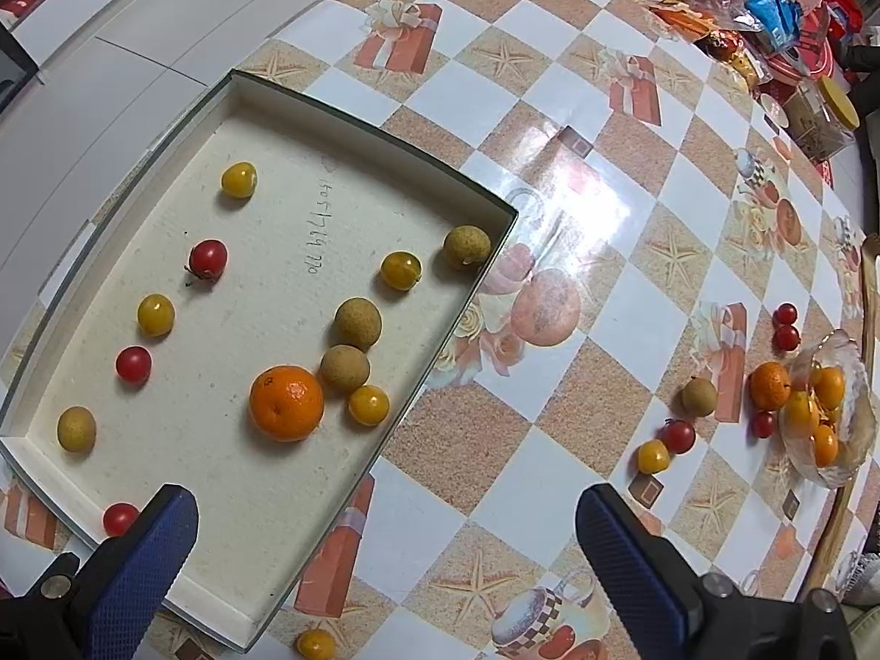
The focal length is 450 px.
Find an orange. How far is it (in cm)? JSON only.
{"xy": [284, 397], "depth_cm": 21.6}
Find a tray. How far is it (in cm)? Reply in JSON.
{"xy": [268, 500], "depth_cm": 24.1}
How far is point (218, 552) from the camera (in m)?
0.236
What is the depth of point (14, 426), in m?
0.222
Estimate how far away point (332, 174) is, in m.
0.266
